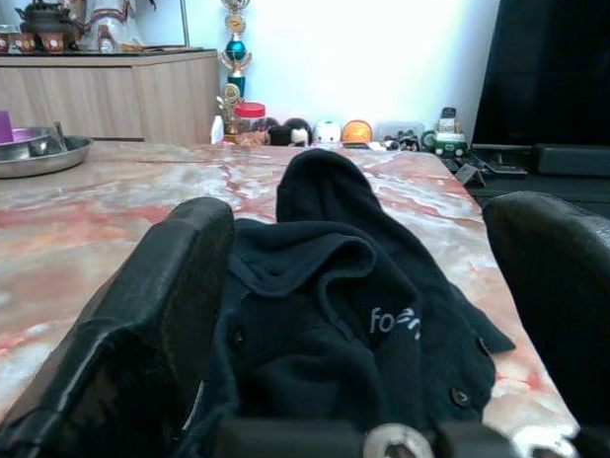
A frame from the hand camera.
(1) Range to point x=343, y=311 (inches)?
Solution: 7.9
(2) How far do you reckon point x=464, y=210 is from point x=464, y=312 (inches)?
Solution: 9.7
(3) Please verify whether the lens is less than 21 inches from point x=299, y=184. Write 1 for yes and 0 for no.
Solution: 1
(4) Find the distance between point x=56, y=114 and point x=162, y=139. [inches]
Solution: 9.3
